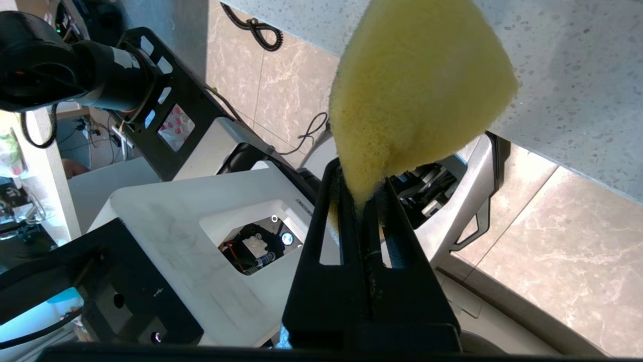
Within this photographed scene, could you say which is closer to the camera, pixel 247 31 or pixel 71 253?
pixel 71 253

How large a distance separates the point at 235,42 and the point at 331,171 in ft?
5.704

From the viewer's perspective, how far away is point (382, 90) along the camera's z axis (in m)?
0.097

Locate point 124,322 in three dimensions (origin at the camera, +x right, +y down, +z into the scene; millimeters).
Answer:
(-117, 81, 188)

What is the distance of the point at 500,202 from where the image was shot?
115.2 cm

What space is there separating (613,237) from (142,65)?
1.325m

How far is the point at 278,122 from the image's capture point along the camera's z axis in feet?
5.452

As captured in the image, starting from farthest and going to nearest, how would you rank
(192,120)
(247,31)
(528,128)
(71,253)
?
(247,31), (192,120), (528,128), (71,253)

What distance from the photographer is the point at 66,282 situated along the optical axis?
0.195m

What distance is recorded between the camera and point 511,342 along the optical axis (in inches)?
45.50

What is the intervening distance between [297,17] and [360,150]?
0.860 feet

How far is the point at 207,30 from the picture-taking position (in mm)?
1703

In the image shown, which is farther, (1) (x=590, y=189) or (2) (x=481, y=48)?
(1) (x=590, y=189)

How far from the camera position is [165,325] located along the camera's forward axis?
0.608 feet

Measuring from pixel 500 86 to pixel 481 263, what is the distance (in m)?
1.329

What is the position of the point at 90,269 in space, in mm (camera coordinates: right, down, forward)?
(-144, 52, 197)

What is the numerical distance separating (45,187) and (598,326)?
206.5 centimetres

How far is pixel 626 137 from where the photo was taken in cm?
20.4

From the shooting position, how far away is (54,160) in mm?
1083

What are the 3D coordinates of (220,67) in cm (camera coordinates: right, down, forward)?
(-56.6, -63.7, 175.0)

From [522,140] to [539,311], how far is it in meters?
1.278

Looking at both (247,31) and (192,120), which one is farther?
(247,31)

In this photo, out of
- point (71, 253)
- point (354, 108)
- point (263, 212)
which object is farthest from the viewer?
point (263, 212)
